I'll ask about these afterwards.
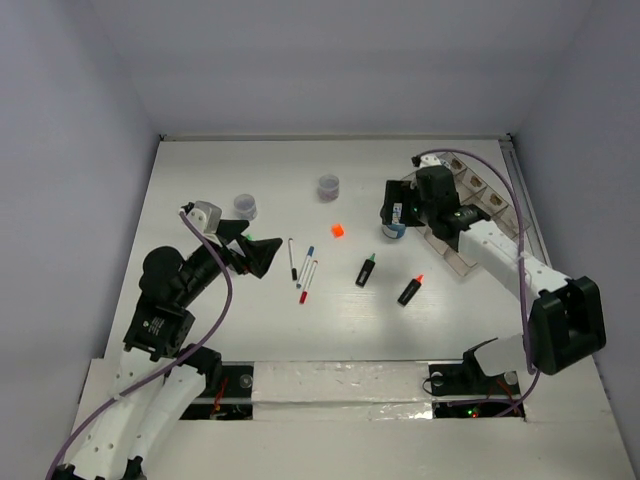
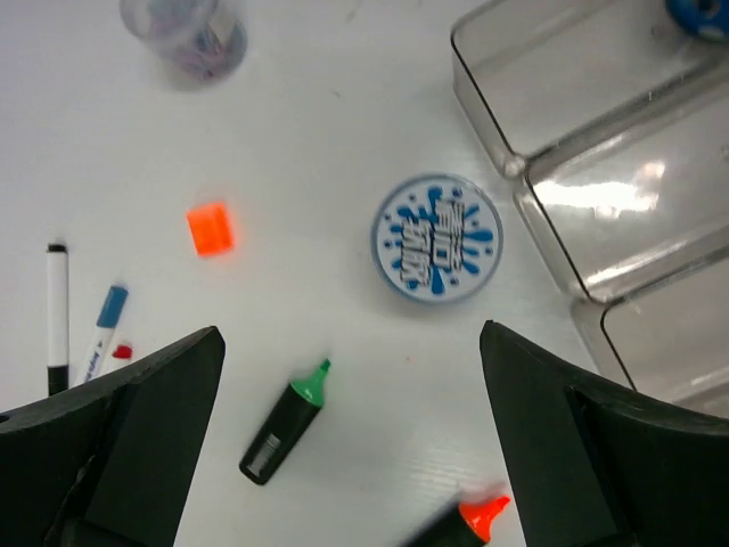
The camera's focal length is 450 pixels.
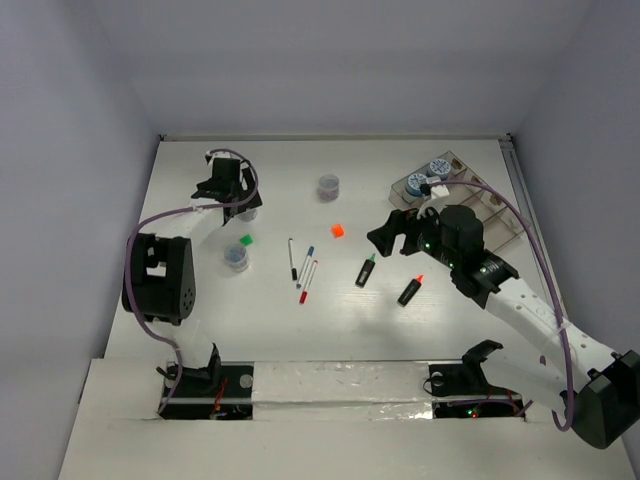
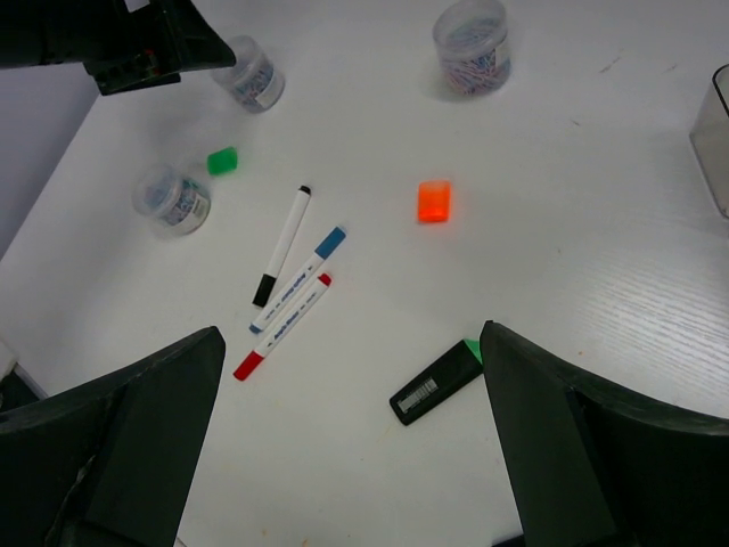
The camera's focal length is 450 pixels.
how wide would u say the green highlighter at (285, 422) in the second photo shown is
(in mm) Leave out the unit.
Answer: 26
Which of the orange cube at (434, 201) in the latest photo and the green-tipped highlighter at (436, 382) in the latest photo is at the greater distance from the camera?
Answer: orange cube
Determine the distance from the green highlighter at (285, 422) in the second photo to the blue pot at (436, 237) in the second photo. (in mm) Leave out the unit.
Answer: 162
